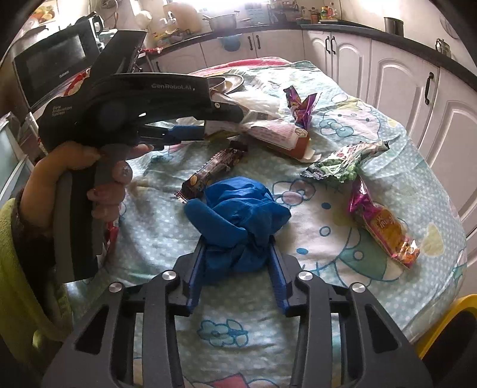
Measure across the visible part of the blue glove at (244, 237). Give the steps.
Real size ~ 6.4 cm
Edge pixels: (227, 179), (254, 270)
Size in the image = sqrt((254 - 227)**2 + (270 - 179)**2) = 95 px
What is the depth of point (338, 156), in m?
0.128
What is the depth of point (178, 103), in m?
0.111
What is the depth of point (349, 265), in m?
0.099
